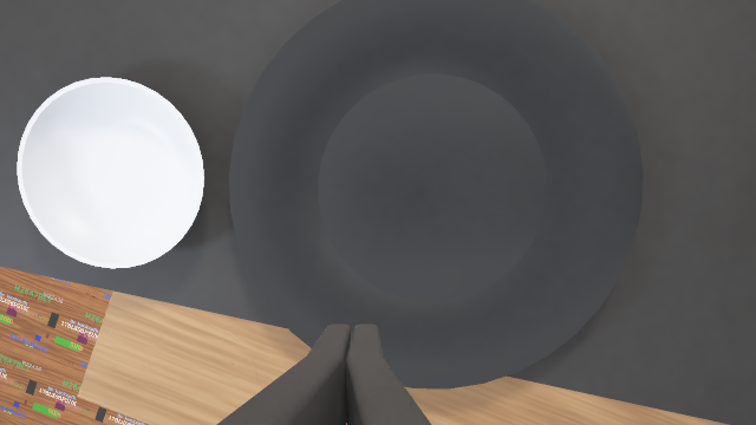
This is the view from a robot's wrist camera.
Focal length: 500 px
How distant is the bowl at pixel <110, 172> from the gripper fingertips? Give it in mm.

249 mm

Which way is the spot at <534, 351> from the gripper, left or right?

right

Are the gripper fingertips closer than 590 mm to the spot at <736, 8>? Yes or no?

yes

